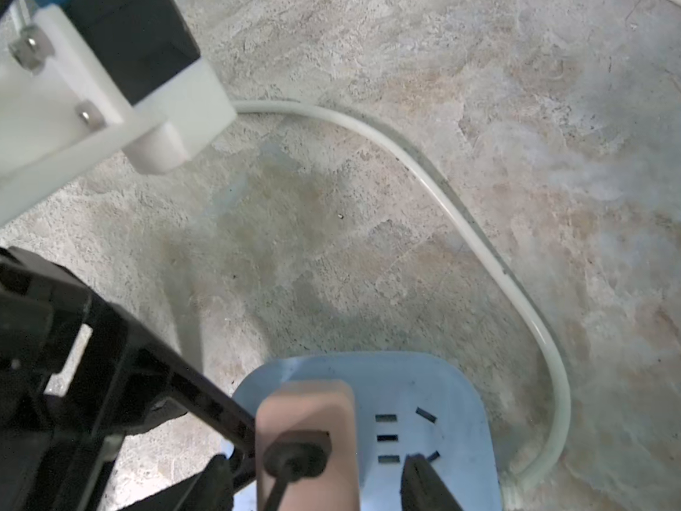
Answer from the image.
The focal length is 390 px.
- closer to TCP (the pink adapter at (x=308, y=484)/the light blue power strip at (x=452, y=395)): the pink adapter
